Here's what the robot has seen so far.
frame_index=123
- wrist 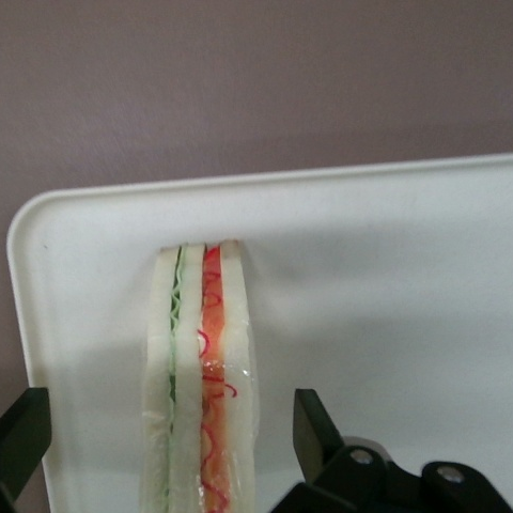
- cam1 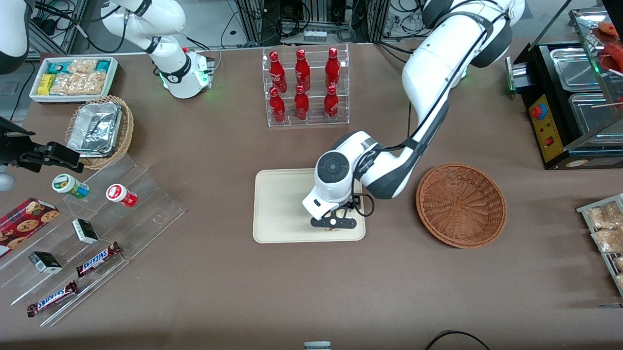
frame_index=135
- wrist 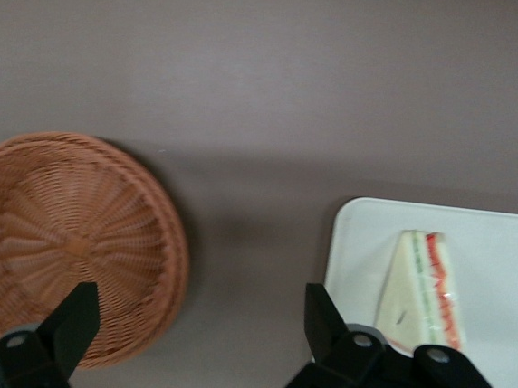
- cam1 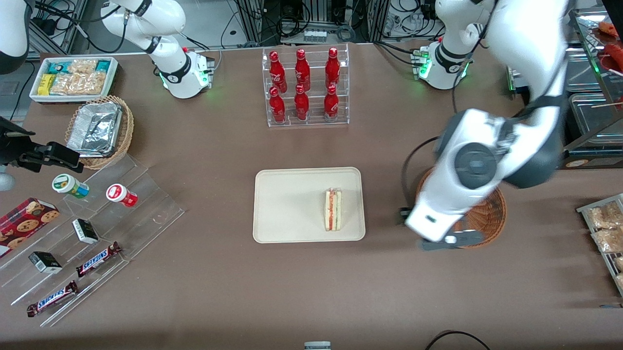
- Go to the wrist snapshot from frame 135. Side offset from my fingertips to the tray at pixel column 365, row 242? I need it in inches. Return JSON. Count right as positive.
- {"right_in": 7.1}
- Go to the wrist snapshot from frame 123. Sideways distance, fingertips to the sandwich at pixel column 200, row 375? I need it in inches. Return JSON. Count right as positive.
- {"right_in": 0.4}
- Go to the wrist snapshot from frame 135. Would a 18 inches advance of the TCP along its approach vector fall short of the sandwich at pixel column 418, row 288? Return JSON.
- {"answer": false}
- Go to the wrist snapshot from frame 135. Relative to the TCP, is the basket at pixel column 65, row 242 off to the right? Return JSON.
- {"answer": false}
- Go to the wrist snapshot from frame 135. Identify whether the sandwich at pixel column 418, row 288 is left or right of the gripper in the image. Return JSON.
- {"answer": "right"}
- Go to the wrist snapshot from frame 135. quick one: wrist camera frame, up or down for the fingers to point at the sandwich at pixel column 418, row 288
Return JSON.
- {"answer": "down"}
